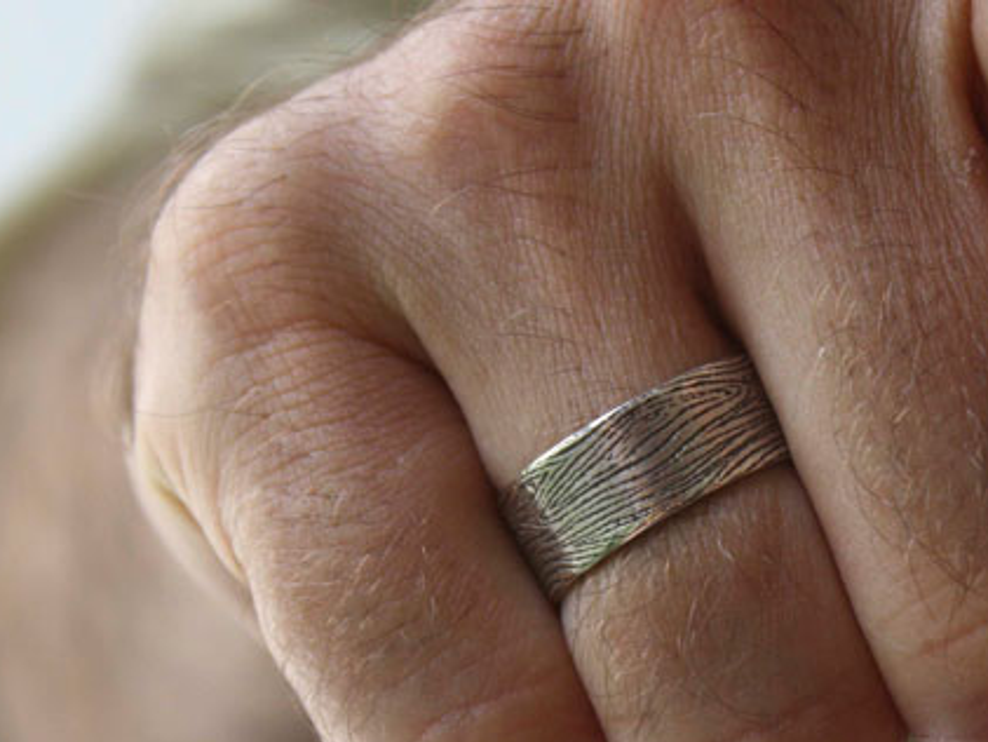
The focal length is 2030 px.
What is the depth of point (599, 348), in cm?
14.3
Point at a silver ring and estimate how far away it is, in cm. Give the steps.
Position in the image: (641, 468)
Opposite edges: (519, 543), (763, 393)
Span in pixels = √((763 − 519)² + (543 − 393)²) = 286 px
Physical span ≈ 2.0 cm
Distance = focal length × physical span ÷ span in pixels = 2030 × 2.0 ÷ 286 = 14.2 cm
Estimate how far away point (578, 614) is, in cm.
14.4
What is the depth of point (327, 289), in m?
0.149
